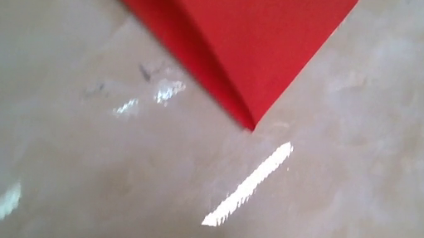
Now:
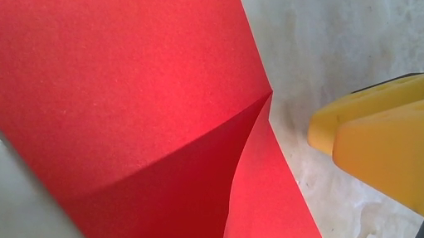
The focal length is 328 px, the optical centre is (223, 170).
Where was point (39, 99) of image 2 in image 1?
out of view
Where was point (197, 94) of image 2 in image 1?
out of view
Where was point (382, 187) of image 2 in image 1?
moved
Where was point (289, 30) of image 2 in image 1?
out of view
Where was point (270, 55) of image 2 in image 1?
out of view
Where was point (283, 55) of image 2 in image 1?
out of view
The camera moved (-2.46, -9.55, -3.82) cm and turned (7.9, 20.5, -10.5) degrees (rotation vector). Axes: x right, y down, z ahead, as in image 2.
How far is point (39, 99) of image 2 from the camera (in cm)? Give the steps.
Same point in image 1: out of view, so can't triangulate
Depth: about 8.7 cm
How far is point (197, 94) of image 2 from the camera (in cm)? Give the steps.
Same point in image 1: out of view, so can't triangulate
Depth: about 12.4 cm
